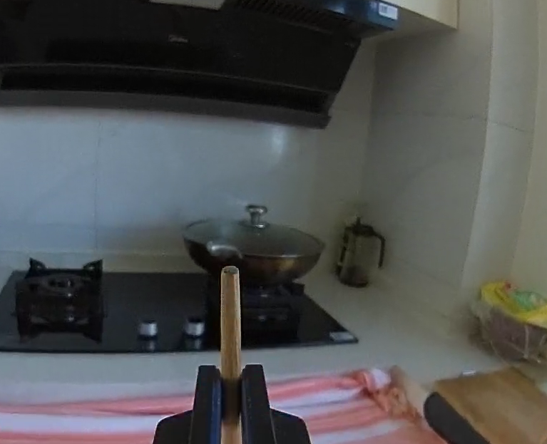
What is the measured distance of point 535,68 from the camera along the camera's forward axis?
92.0cm

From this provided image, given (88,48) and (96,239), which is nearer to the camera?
(88,48)

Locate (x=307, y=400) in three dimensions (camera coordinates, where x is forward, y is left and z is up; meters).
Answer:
(0.705, -0.062, -0.300)

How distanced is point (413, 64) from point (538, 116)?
0.371 meters

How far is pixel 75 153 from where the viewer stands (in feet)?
3.482

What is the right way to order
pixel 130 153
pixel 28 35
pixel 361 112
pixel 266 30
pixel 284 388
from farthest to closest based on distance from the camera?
pixel 361 112, pixel 130 153, pixel 266 30, pixel 28 35, pixel 284 388

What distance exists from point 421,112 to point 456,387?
71.4 cm

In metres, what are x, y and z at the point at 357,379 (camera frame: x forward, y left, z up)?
(0.746, -0.156, -0.278)

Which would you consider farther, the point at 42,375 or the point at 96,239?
the point at 96,239

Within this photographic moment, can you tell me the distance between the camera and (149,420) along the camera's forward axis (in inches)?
23.14

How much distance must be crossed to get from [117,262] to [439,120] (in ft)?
3.034

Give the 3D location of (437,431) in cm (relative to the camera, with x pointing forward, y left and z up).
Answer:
(64.8, -28.6, -34.3)

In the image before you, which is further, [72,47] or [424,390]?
[72,47]

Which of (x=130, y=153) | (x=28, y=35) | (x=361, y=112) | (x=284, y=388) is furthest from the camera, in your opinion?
(x=361, y=112)

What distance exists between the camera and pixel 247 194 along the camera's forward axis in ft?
4.119

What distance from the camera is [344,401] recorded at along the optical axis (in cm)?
73.0

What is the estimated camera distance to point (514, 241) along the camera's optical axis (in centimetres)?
99.8

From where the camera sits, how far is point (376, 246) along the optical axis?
1.241 meters

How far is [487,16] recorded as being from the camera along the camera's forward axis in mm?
863

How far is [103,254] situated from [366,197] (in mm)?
791

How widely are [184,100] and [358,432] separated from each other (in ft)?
2.741

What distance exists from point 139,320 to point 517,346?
806 millimetres

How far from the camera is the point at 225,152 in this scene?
3.969 ft
